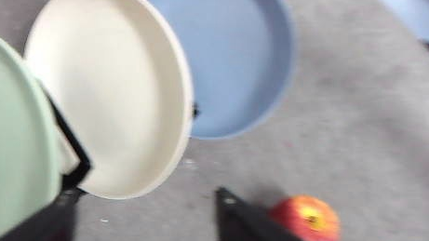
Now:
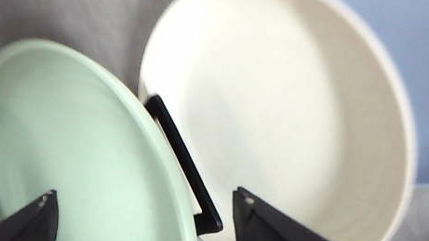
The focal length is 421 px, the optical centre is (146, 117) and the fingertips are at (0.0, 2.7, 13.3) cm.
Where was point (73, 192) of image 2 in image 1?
out of view
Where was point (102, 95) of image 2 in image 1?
out of view
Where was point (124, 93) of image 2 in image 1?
[9, 48]
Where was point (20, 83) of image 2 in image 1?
out of view
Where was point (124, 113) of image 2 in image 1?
[10, 67]
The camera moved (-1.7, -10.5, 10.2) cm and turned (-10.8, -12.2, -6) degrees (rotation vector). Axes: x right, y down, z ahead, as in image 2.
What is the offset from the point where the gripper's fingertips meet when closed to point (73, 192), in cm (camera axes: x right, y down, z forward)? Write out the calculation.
In image 1: out of view, so can't triangulate
Estimated depth ≈ 26.7 cm
Right of the camera = (x − centre x) × depth ÷ focal length = (73 − 146) × 26.7 ÷ 421 = -4.6 cm
Down from the camera = (y − centre y) × depth ÷ focal length = (192 − 117) × 26.7 ÷ 421 = 4.8 cm
Offset = (right, down, depth) − fingertips = (-4.6, 4.8, 26.7) − (0.0, 2.7, 13.3) = (-4.6, 2.1, 13.4) cm
Between the fingers? no
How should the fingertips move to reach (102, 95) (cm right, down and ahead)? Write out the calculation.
In image 1: out of view, so can't triangulate
Estimated depth ≈ 21.8 cm
Right of the camera = (x − centre x) × depth ÷ focal length = (102 − 146) × 21.8 ÷ 421 = -2.3 cm
Down from the camera = (y − centre y) × depth ÷ focal length = (95 − 117) × 21.8 ÷ 421 = -1.1 cm
Offset = (right, down, depth) − fingertips = (-2.3, -1.1, 21.8) − (0.0, 2.7, 13.3) = (-2.3, -3.8, 8.5) cm
Between the fingers? no
